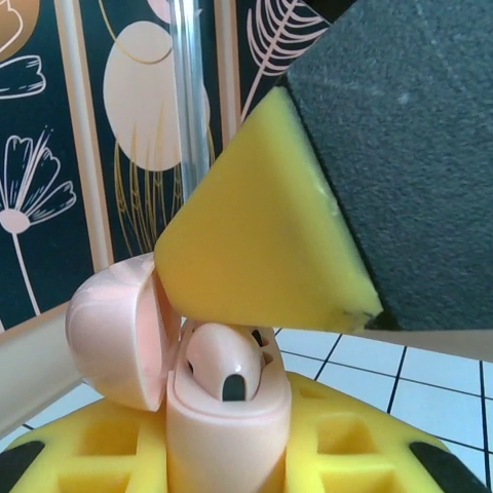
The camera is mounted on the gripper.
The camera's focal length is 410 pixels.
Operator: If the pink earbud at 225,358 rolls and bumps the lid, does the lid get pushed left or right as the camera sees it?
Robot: left
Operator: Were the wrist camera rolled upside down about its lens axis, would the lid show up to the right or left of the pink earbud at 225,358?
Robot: right
